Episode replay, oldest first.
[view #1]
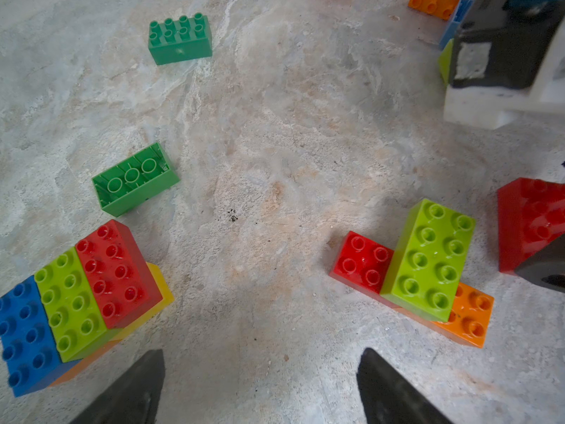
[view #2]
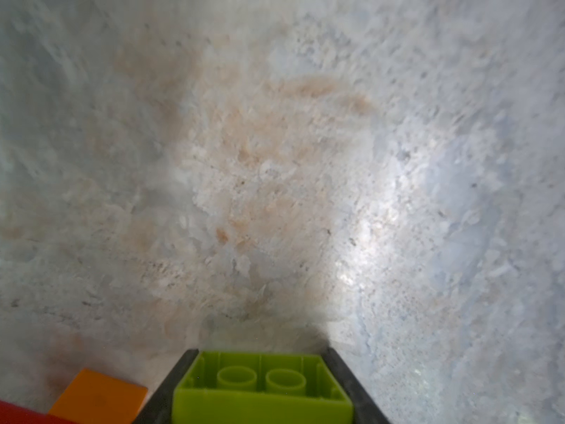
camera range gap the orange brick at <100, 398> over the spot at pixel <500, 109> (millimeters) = 21
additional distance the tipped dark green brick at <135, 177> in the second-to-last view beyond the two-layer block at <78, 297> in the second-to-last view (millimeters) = 58
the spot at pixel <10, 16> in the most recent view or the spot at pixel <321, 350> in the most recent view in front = spot at pixel <10, 16> in the most recent view
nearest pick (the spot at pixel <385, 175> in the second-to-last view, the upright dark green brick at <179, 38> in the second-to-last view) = spot at pixel <385, 175> in the second-to-last view
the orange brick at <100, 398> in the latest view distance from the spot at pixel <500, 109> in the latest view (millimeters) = 162
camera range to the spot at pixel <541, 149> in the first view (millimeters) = 209
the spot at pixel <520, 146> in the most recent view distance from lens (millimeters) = 69
